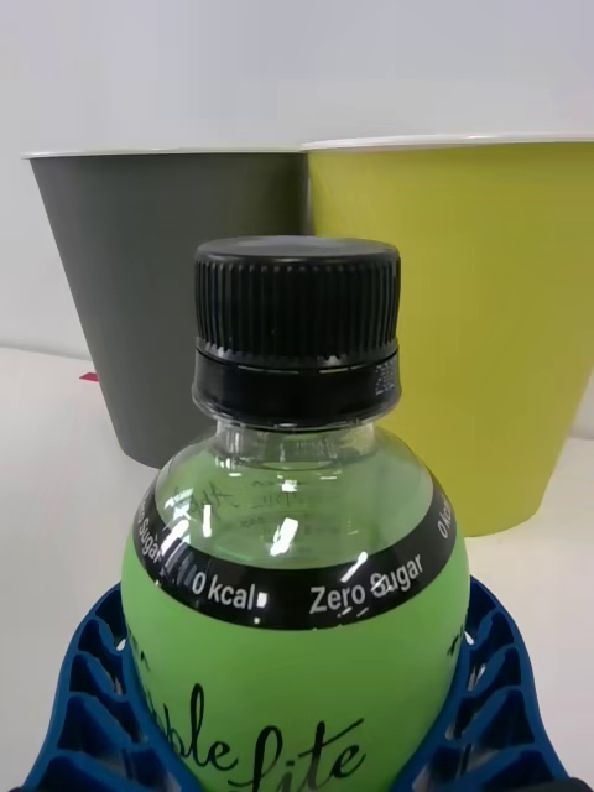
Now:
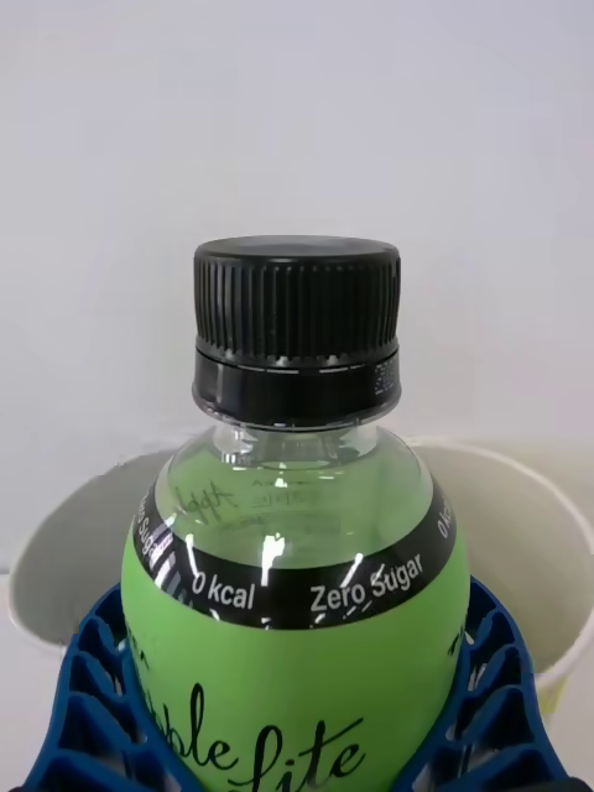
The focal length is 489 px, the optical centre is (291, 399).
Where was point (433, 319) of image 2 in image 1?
out of view
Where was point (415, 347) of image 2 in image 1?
[499, 21]
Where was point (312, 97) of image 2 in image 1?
out of view
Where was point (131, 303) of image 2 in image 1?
out of view
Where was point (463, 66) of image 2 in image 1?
out of view
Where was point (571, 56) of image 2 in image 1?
out of view
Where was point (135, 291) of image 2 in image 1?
out of view
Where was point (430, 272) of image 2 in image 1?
out of view
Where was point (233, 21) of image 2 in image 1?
out of view
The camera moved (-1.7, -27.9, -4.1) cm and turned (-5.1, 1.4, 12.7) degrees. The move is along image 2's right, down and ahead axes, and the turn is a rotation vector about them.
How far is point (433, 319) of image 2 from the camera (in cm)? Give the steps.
Match in image 1: out of view, so can't triangulate
Estimated depth ≈ 34.1 cm
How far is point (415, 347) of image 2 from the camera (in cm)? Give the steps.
Match in image 1: (499, 21)
Lens distortion: too large to triangulate
Estimated depth ≈ 35.3 cm
